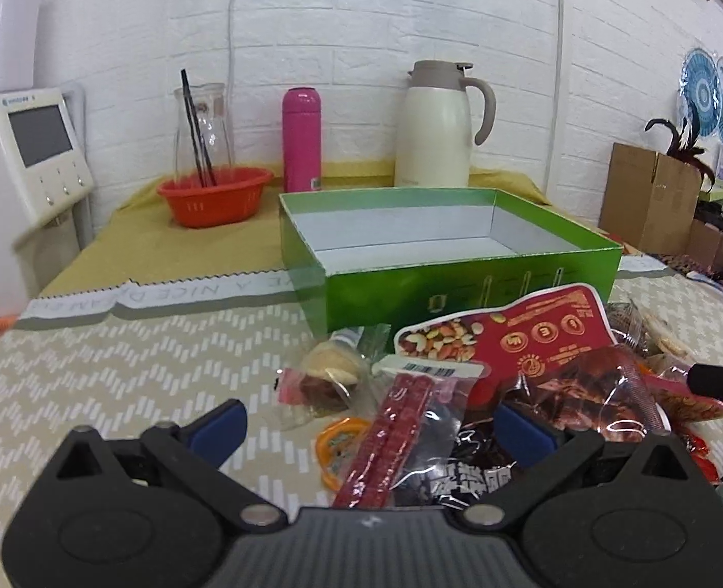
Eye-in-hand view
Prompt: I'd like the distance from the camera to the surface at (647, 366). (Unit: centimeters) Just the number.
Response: 20.2

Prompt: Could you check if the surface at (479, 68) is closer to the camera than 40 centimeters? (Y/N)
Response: N

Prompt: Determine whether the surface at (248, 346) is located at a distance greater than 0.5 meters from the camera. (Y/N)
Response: N

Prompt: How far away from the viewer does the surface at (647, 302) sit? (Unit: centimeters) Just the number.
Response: 34.5

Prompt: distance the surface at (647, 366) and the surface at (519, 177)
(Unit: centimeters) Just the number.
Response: 63.0

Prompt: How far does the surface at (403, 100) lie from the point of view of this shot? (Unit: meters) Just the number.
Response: 0.644

